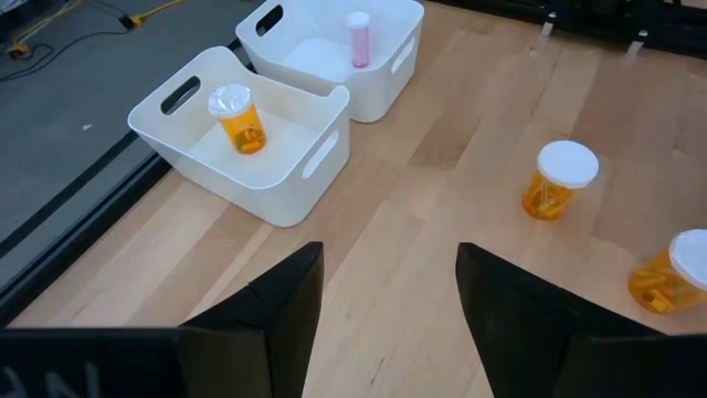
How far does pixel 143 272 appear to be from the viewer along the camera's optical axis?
34.8cm

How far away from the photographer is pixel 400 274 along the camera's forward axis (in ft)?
1.066

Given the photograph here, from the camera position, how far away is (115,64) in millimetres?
2169

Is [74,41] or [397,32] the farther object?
[74,41]

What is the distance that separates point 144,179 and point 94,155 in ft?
5.651

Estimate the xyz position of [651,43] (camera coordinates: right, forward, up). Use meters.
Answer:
(0.378, 0.454, 0.203)

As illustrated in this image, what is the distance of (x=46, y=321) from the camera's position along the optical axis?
32.9cm

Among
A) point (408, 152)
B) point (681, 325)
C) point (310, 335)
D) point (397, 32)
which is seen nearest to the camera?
point (310, 335)

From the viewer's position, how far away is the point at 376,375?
0.281 m

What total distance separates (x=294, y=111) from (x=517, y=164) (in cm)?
25.5

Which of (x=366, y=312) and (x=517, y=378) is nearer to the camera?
(x=517, y=378)

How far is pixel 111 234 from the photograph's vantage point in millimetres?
376

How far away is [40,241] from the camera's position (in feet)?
4.831

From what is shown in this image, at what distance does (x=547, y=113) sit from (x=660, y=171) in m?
0.126

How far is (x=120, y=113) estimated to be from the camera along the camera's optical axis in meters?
1.902

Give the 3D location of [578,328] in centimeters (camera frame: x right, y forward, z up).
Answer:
(3.6, 5.8, -2.1)

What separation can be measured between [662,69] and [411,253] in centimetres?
40.6
